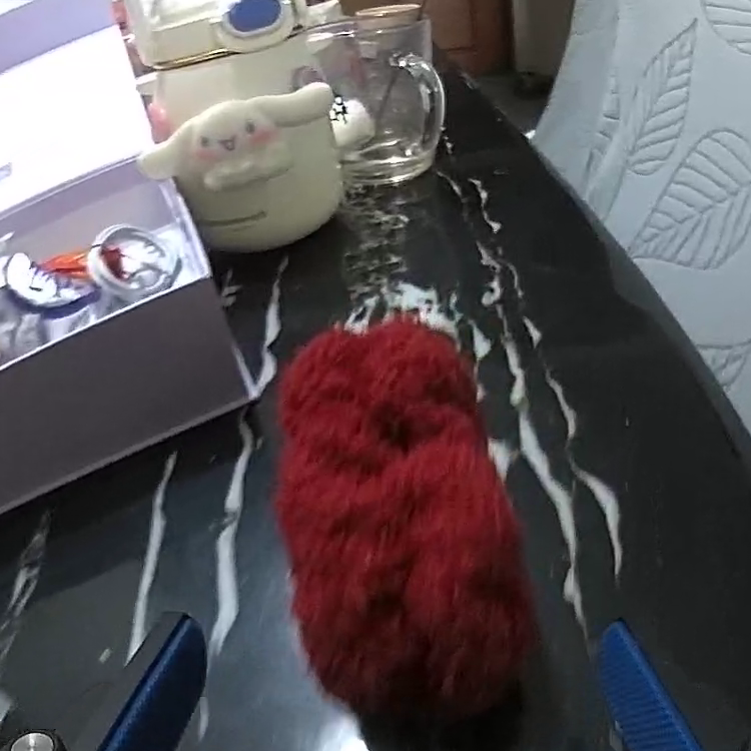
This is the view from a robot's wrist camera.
If you rotated this photo by 180 degrees, would the white character kettle at pixel (x=247, y=139) be the higher of the two, compared with the fuzzy red yarn roll at pixel (x=408, y=530)?
=> no
If you're looking at the white character kettle at pixel (x=247, y=139) in the image and want to look at the fuzzy red yarn roll at pixel (x=408, y=530) next, which way do you shift your gaze, right or left?
=> right
With pixel columns counted from the left edge, is the white character kettle at pixel (x=247, y=139)'s column minus the centre column positive or negative?
=> negative
When painting this scene from back to front, would the fuzzy red yarn roll at pixel (x=408, y=530) be painted after the white character kettle at pixel (x=247, y=139)?
=> yes
Suppose a cable pulls the white character kettle at pixel (x=247, y=139) and the fuzzy red yarn roll at pixel (x=408, y=530) toward the lens at the same speed. Does the fuzzy red yarn roll at pixel (x=408, y=530) arrive first?
=> yes
If this photo were rotated 180 degrees, which would then sit nearer the top edge, the fuzzy red yarn roll at pixel (x=408, y=530) or the white character kettle at pixel (x=247, y=139)?
=> the fuzzy red yarn roll
